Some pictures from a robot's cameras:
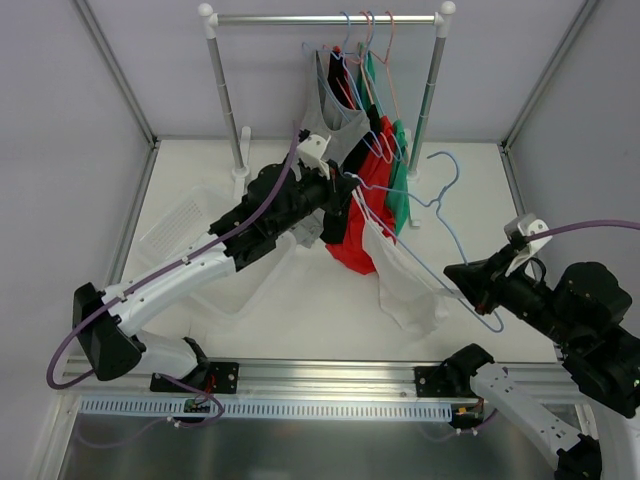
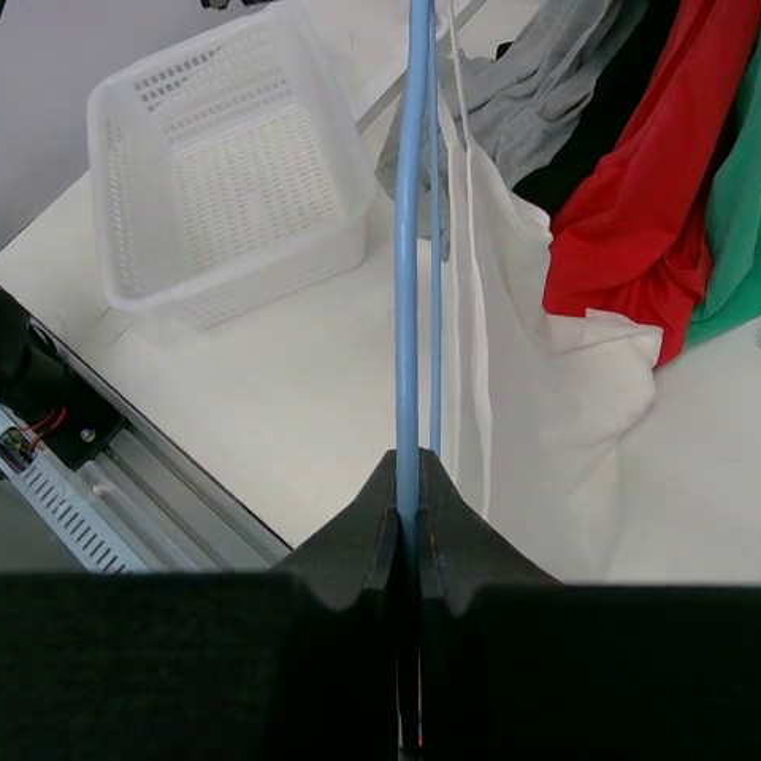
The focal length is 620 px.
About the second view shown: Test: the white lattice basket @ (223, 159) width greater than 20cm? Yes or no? Yes.
